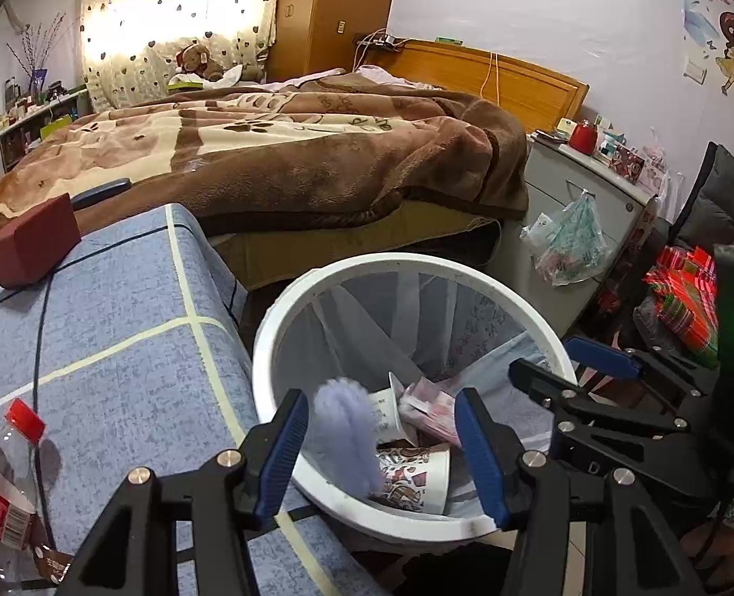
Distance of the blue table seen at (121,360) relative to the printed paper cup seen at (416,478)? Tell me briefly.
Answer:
I get 9.8 inches.
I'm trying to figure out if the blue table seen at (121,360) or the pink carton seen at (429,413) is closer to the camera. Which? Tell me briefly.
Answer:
The blue table, by the look of it.
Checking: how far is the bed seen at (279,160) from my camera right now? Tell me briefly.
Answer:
Somewhere near 22.0 inches.
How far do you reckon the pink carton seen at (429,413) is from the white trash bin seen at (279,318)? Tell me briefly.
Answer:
approx 5.8 inches
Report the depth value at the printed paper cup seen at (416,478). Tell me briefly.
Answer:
Its depth is about 9.3 inches.
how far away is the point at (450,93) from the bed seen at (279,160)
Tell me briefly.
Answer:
About 30.2 inches, straight-line.
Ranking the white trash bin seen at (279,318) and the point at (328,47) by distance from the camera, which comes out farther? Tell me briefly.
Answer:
The point at (328,47) is the farther one.
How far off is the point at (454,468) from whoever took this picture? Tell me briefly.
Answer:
11.0 inches from the camera.
